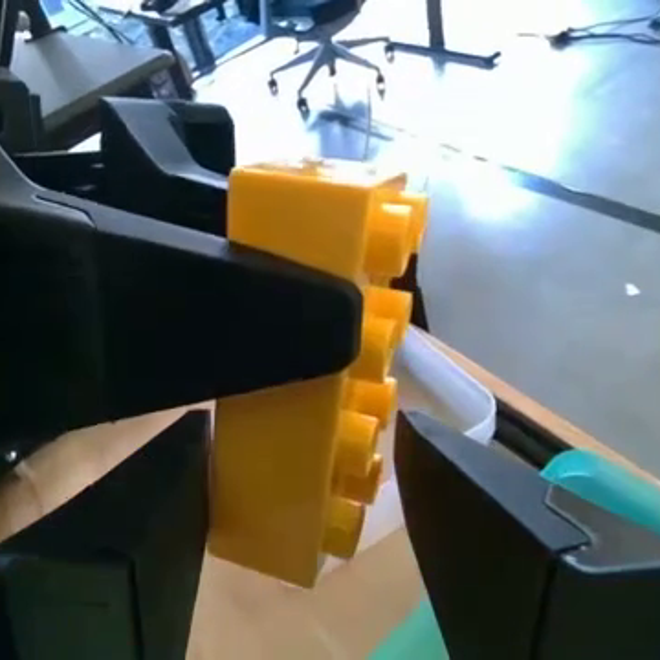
Determine whether the teal bin seen at (580, 470) lies to the left or right of the gripper fingers in image coordinates. Format: JSON
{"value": "right"}

Considering only the image's vertical axis, to reach the yellow block seen at (323, 211), which way does the teal bin seen at (580, 470) need to move? Format: JSON
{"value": "up"}

To bring the teal bin seen at (580, 470) to the yellow block seen at (323, 211), is the motion to the right or to the left in the image? Format: JSON
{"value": "left"}

